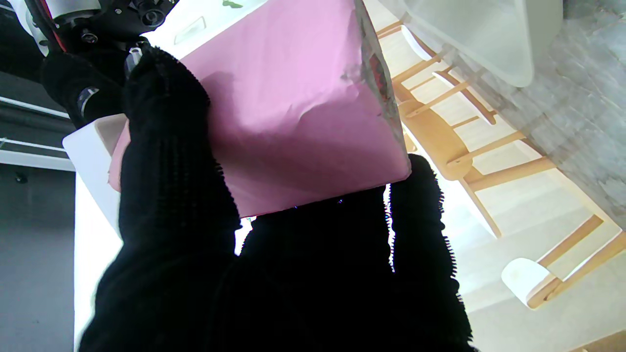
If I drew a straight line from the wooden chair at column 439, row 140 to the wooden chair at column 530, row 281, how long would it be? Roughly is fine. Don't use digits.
twenty-three centimetres
